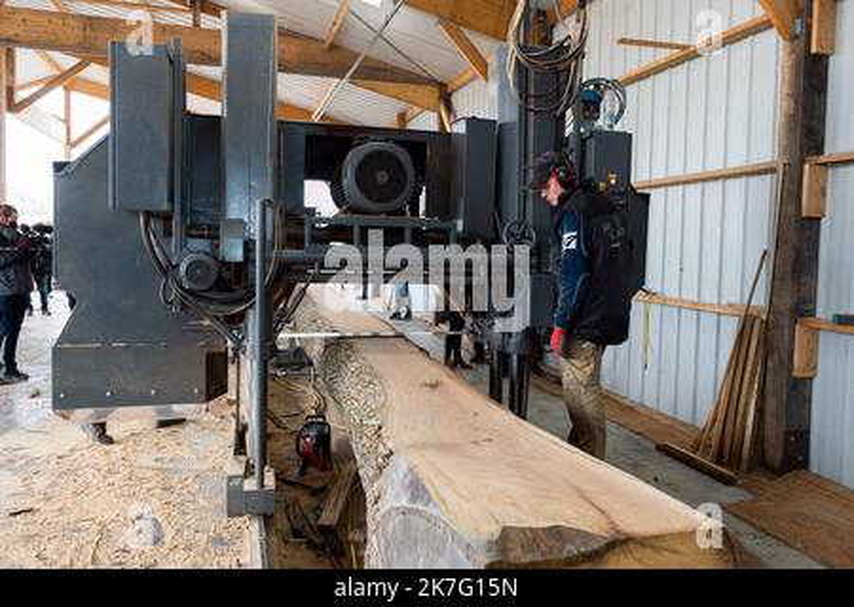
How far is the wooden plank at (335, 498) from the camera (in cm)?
364.3
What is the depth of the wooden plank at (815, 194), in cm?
416.0
